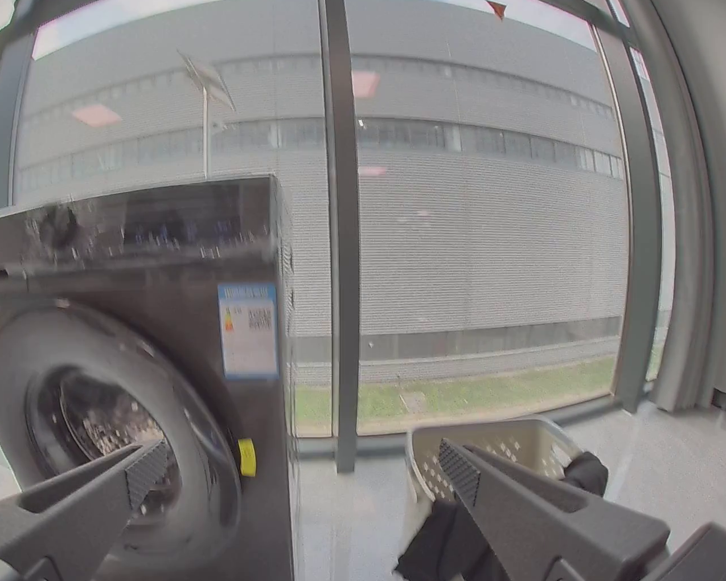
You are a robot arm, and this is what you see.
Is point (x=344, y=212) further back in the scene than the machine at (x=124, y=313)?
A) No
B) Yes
B)
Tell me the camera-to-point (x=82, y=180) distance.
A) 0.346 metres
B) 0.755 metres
B)
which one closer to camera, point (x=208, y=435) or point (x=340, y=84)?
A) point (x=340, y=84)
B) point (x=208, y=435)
B)
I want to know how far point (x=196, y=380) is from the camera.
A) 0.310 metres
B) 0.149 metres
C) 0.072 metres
A)
